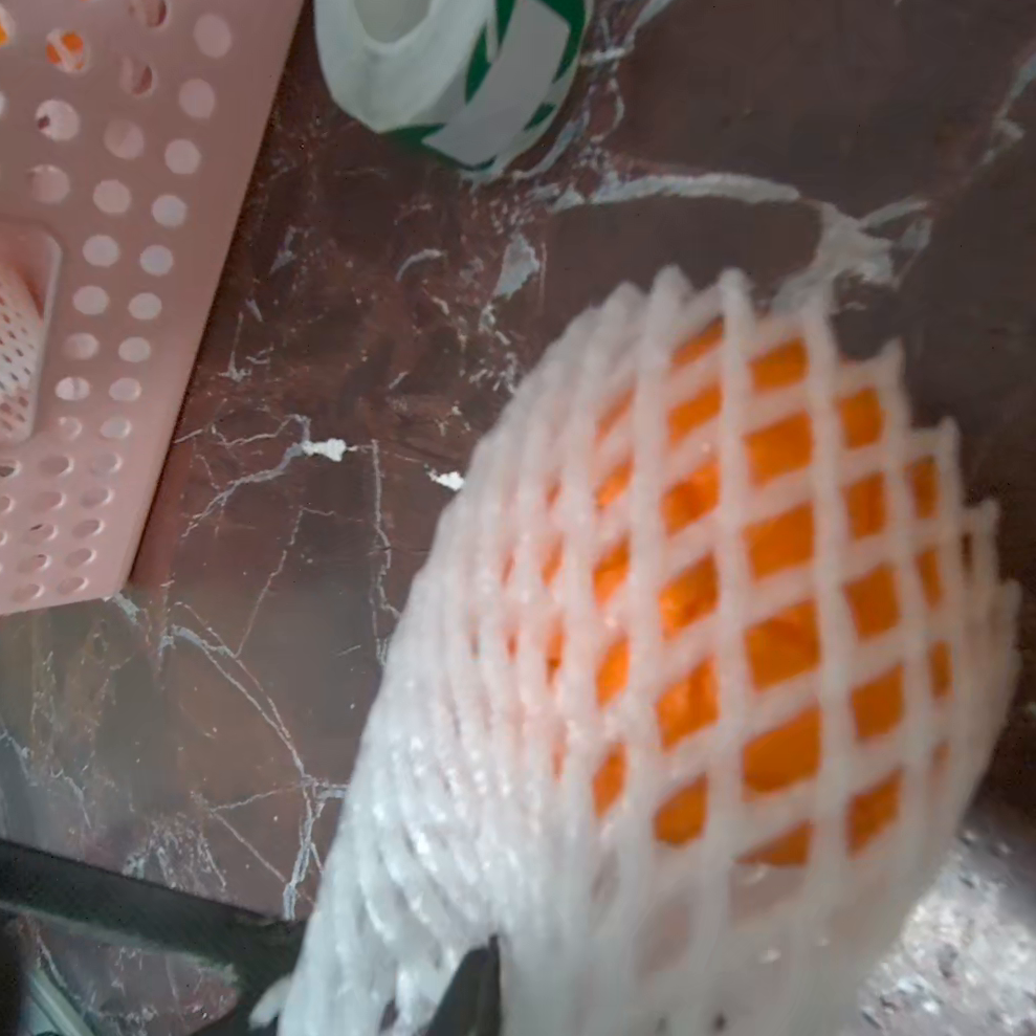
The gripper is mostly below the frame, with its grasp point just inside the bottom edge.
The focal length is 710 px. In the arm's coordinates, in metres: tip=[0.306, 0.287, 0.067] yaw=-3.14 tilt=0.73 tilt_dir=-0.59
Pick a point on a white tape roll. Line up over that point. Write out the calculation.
White tape roll: pixel (452, 46)
Spot straight below the gripper: (745, 841)
Gap right in the image: about -0.045 m
Gap up in the image: about 0.139 m
Image right, in the arm's axes = (cos(yaw), sin(yaw)) = (cos(-3.14), sin(-3.14)) = (-1.000, -0.002)
Image up, in the arm's axes = (-sin(yaw), cos(yaw)) = (0.002, -1.000)
Move = gap right * image right + gap up * image up = -0.045 * (-1.000, -0.002) + 0.139 * (0.002, -1.000) = (0.045, -0.139) m
Goal = tip + move = (0.306, 0.287) + (0.045, -0.139) = (0.351, 0.148) m
Length of the move = sqrt(0.045^2 + (-0.139)^2) = 0.146 m
Lined up to begin with (within 0.02 m)? 0.146 >= 0.02, so no
